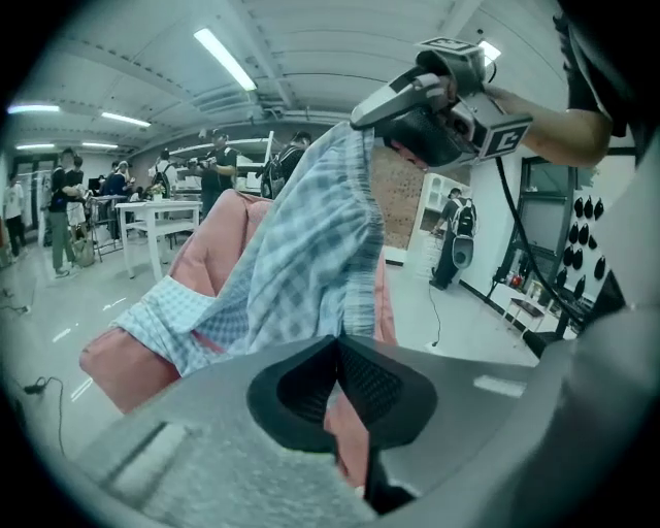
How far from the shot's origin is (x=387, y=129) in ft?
0.482

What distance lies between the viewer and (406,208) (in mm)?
2810

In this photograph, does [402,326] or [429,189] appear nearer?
[402,326]

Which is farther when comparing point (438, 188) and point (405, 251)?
point (405, 251)

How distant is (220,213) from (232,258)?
0.166m

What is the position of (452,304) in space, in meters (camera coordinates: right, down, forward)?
(1.591, 0.623, 1.748)

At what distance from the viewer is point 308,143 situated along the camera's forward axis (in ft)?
4.651

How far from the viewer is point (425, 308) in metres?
1.597

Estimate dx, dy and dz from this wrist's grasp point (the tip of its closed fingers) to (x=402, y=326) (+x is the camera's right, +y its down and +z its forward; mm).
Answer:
(612, 557, 1154)

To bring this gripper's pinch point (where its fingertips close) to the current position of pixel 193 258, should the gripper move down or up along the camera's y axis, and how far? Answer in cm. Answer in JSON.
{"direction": "up", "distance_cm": 5.4}

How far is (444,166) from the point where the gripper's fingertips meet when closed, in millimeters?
210

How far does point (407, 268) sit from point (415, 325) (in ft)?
5.679

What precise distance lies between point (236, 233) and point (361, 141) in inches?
20.48

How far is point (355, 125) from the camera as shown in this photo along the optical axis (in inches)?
5.59

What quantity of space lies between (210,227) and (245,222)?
0.431 feet

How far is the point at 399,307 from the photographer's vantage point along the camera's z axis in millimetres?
1558

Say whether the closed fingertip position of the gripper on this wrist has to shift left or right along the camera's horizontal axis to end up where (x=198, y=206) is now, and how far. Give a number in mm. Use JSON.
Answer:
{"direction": "left", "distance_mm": 1323}

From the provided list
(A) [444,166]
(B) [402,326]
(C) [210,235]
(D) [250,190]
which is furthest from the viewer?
(D) [250,190]

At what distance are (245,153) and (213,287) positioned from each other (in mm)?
3360

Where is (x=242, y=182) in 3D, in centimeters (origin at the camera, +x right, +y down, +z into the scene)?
(-153.6, -130.0, 227.4)

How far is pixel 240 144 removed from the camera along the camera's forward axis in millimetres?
2132

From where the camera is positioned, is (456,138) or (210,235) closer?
(456,138)

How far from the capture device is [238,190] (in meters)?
2.315

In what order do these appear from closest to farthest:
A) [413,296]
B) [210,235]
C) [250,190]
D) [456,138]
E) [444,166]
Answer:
[456,138] → [444,166] → [210,235] → [413,296] → [250,190]

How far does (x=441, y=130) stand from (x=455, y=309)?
87.30 inches

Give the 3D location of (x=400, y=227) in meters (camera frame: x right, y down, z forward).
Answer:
(1.336, -0.618, 2.926)

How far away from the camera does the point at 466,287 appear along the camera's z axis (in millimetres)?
2324
